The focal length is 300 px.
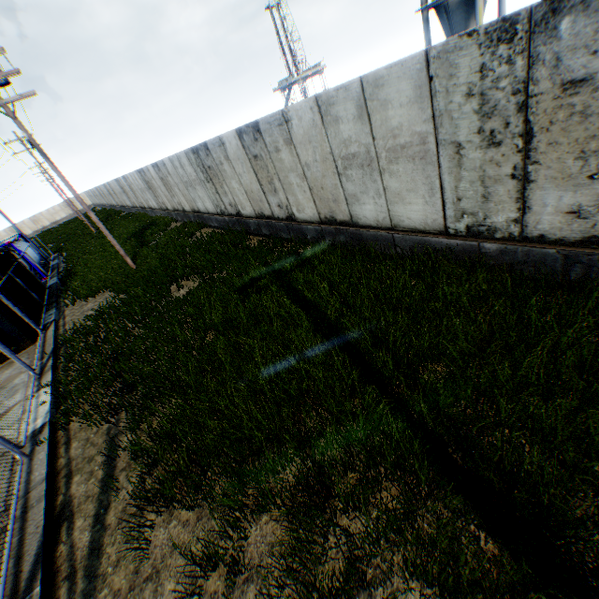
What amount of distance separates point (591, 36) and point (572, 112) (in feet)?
2.30

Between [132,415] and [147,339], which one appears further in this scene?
[147,339]

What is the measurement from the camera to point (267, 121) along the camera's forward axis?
7570 millimetres

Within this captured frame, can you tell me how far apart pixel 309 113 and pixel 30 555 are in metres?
9.02

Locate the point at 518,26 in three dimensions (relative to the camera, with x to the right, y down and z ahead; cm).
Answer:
(250, -311, 342)

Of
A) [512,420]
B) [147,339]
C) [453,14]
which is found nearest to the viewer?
[512,420]

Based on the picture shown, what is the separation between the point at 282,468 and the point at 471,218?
5.05m

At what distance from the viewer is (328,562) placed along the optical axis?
3227mm

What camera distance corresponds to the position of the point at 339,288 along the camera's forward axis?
6.54 meters

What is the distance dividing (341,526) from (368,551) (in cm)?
41

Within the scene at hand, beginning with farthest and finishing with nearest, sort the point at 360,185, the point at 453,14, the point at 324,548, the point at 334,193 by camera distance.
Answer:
the point at 453,14 > the point at 334,193 > the point at 360,185 > the point at 324,548

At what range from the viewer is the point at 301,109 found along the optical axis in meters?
6.50

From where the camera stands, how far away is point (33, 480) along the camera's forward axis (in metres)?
5.61

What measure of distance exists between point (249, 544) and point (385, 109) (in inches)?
266

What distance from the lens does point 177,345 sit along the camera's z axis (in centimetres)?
765

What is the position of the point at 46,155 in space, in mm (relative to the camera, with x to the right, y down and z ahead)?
(-9847, -5588, 11648)

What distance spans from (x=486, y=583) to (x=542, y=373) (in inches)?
89.7

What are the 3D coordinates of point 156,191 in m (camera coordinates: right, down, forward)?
(-9.50, -7.20, 19.94)

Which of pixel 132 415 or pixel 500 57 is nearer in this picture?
pixel 500 57

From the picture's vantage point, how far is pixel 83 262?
19.0 metres

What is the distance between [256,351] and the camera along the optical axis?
5.30 meters

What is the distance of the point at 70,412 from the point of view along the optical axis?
7.18 m

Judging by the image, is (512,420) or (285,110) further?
(285,110)
